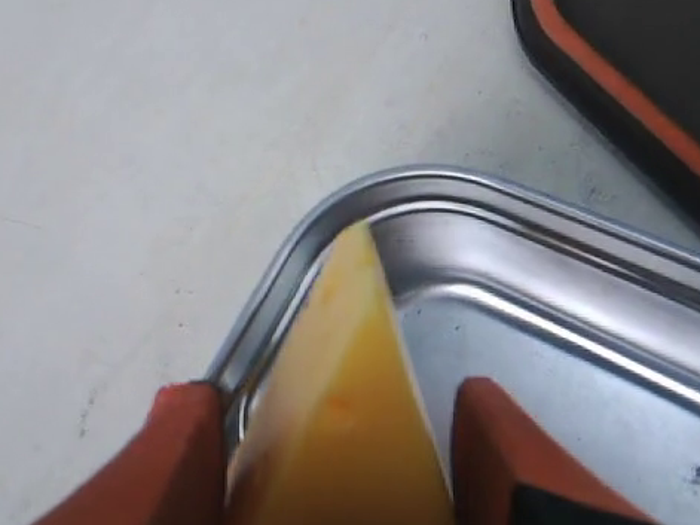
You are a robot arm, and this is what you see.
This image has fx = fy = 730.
The cheese at x=347, y=439 closer than the spot at x=671, y=302? (yes/no) Answer: Yes
Compute the norm of the vector from the spot at x=226, y=48 to the cheese at x=347, y=439. Answer in mm. Answer: ~211 millimeters
need distance the spot at x=351, y=51 to the spot at x=127, y=510
Answer in mm. Answer: ~210 millimeters
So how far away from us is the spot at x=351, y=51 in this picture in mm? Answer: ~258 millimeters
Range to the spot at x=103, y=58 in mm? Answer: ~283 millimeters
From the camera's viewpoint, is the spot at x=127, y=510 closer in than the spot at x=86, y=412? (yes/no) Answer: Yes
